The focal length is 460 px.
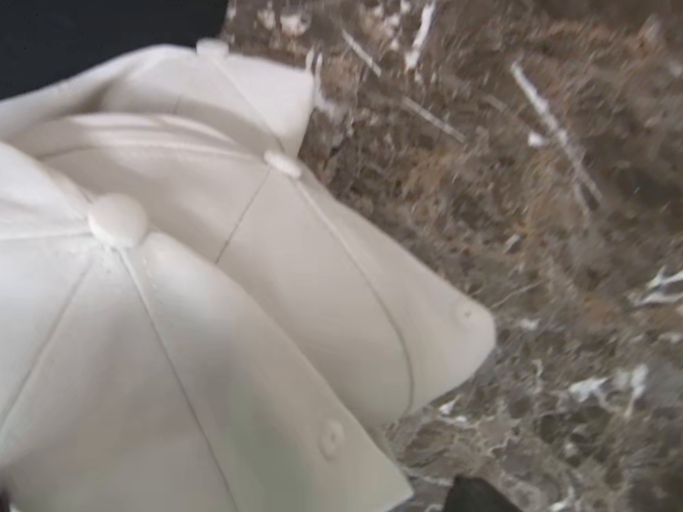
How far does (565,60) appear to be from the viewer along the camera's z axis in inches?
11.61

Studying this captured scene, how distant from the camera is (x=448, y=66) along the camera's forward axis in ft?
0.89

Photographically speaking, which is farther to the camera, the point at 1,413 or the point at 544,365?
the point at 544,365

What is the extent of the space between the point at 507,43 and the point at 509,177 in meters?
0.07

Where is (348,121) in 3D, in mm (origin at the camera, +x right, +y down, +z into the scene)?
(2, -67, 251)

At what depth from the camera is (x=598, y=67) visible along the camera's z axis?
0.30 meters

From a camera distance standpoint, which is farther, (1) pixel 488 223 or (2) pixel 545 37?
(2) pixel 545 37

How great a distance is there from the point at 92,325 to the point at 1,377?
2.1cm

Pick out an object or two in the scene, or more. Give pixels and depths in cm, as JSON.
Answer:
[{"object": "off-white caps", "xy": [115, 291], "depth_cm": 9.5}]

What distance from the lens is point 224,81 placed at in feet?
0.60

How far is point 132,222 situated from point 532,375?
0.23 m

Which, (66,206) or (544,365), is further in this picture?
(544,365)

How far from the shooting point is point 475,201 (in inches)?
10.54

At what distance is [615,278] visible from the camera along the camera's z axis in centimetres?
28.7

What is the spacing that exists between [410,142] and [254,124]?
0.11 metres

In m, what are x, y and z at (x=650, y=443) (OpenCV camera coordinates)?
(0.150, 0.088, 0.281)

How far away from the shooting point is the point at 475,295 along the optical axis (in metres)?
0.26

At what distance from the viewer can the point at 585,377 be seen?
27.5cm
